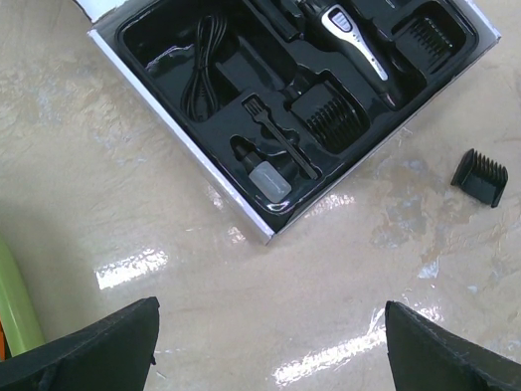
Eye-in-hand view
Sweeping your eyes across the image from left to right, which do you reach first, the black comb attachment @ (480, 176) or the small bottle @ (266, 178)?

the small bottle

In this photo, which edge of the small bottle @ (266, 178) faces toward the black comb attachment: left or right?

right

